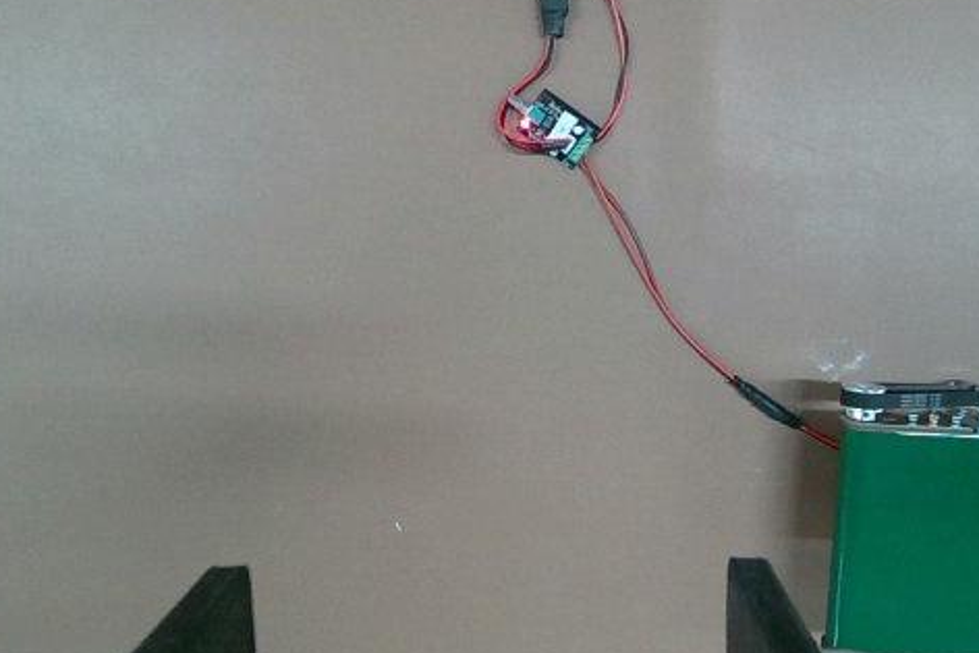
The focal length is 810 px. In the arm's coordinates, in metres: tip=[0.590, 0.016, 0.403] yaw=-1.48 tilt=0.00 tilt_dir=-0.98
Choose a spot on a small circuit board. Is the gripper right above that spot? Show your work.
Small circuit board: at (550, 121)
Going straight down, the gripper lands at: (532, 313)
Offset right in the image ≈ 0.016 m
Offset up in the image ≈ 0.135 m
Image right, in the arm's axes = (cos(yaw), sin(yaw)) = (cos(-1.48), sin(-1.48)) = (0.091, -0.996)
Image up, in the arm's axes = (-sin(yaw), cos(yaw)) = (0.996, 0.091)
Move = offset right · image right + offset up · image up = 0.016 · (0.091, -0.996) + 0.135 · (0.996, 0.091) = (0.136, -0.004) m
Target = tip + move = (0.590, 0.016) + (0.136, -0.004) = (0.726, 0.012) m
Distance to move = √(0.136² + (-0.004)²) = 0.136 m
Lined up (within 0.02 m)? 0.136 ≥ 0.02, so no
